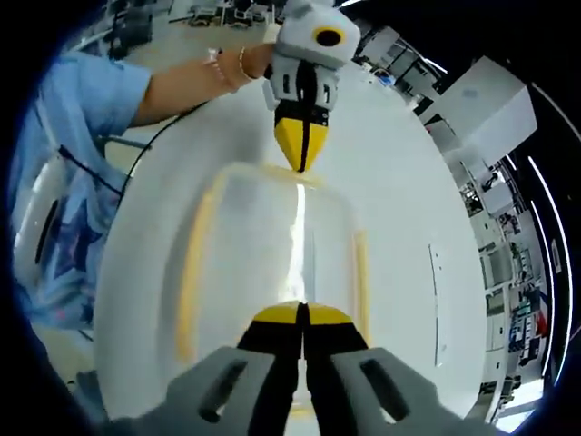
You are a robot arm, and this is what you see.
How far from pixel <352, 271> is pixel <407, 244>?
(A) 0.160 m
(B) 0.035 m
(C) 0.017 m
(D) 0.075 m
(A)

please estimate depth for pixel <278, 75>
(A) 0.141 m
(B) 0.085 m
(A)

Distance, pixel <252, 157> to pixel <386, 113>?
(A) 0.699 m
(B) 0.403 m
(A)

